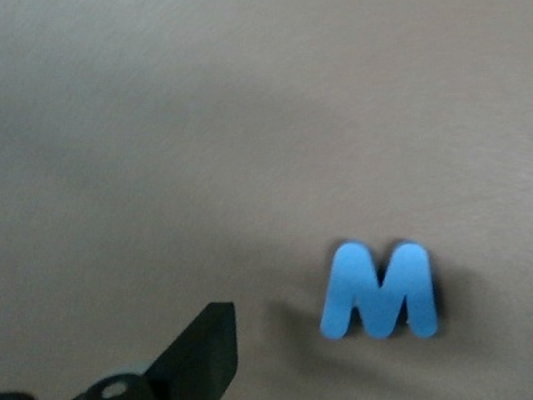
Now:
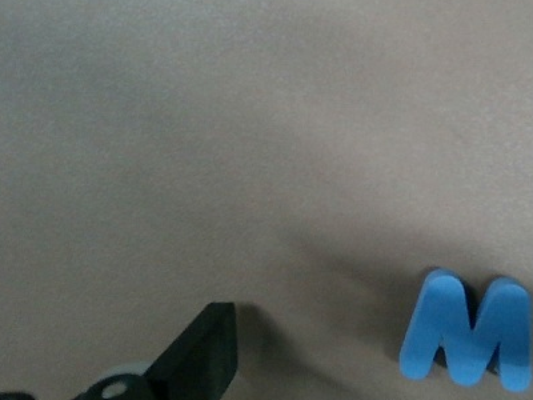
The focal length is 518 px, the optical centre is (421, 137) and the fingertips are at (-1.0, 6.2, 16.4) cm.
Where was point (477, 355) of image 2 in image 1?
[388, 310]
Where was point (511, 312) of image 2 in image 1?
[412, 269]
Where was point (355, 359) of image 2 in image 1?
[283, 329]
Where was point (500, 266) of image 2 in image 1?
[399, 230]
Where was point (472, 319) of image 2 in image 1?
[380, 279]
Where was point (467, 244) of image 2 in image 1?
[370, 217]
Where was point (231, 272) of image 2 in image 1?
[164, 269]
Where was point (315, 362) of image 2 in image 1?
[250, 337]
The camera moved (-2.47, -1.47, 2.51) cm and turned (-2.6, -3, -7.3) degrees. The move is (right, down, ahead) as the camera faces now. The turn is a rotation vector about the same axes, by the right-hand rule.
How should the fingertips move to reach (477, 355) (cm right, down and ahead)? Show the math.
Match in image 1: (388, 310)
Lens distortion: small
Corrected for the turn = (388, 310) rotated by (2.6, 3, 7.3) degrees = (396, 280)
Disparity in x = 396 − 477 = -81 px
Pixels from centre = 396 − 421 = -25 px
Depth = (focal length × move right − pixels from centre × move ahead) / disparity = (518 × (-2.47) − (-25) × 2.51) / (-81) = (-1279.46 − (-62.75)) / (-81) = -1216.71 / (-81) = 15.0 cm
Right of the camera = (x − centre x) × depth / focal length = (477 − 421) × 15.0 / 518 = 1.6 cm
Down from the camera = (y − centre y) × depth / focal length = (355 − 137) × 15.0 / 518 = 6.3 cm
From the fingertips = (right, down, depth) − fingertips = (1.6, 6.3, 15.0) − (-1.0, 6.2, 16.4) = (2.6, 0.1, -1.4) cm
Between the fingers? maybe
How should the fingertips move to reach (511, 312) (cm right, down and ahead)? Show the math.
Match in image 1: (412, 269)
Lens distortion: small
Corrected for the turn = (412, 269) rotated by (2.6, 3, 7.3) degrees = (424, 244)
Disparity in x = 424 − 511 = -87 px
Pixels from centre = 424 − 421 = 3 px
Depth = (focal length × move right − pixels from centre × move ahead) / disparity = (518 × (-2.47) − 3 × 2.51) / (-87) = (-1279.46 − 7.53) / (-87) = -1286.99 / (-87) = 14.8 cm
Right of the camera = (x − centre x) × depth / focal length = (511 − 421) × 14.8 / 518 = 2.6 cm
Down from the camera = (y − centre y) × depth / focal length = (312 − 137) × 14.8 / 518 = 5.0 cm
From the fingertips = (right, down, depth) − fingertips = (2.6, 5.0, 14.8) − (-1.0, 6.2, 16.4) = (3.6, -1.2, -1.6) cm
Between the fingers? maybe
